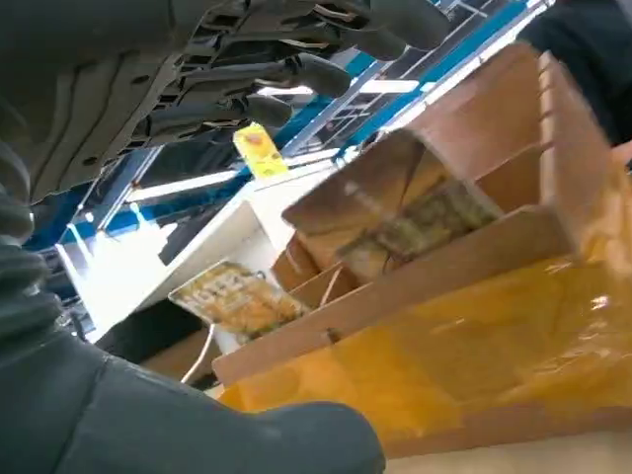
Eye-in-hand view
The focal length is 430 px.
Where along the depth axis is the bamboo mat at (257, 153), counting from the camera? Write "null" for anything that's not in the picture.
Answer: null
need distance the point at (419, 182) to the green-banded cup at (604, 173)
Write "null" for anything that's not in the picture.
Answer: null
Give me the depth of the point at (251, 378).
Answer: Approximately 20.4 centimeters.
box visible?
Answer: Yes.
